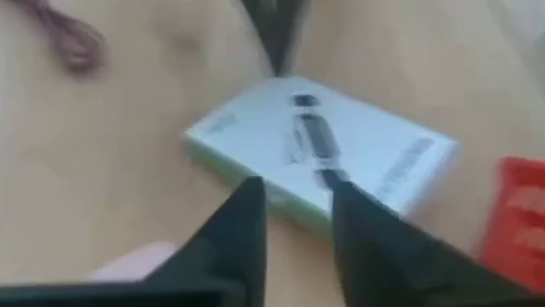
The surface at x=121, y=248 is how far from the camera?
8.1 in

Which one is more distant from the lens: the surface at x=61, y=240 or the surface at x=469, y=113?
The surface at x=469, y=113

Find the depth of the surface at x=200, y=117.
10.4 in

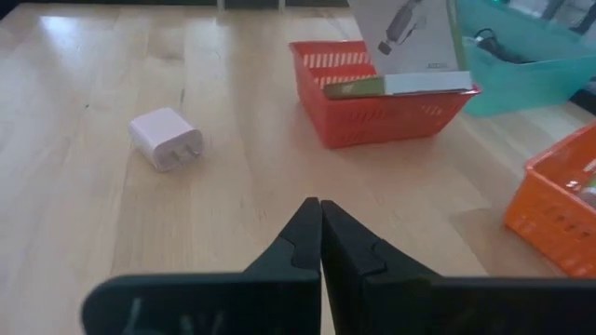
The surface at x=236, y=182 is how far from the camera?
9.2 in

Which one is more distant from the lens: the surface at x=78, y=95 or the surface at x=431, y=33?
The surface at x=78, y=95

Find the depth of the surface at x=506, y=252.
8.4 in

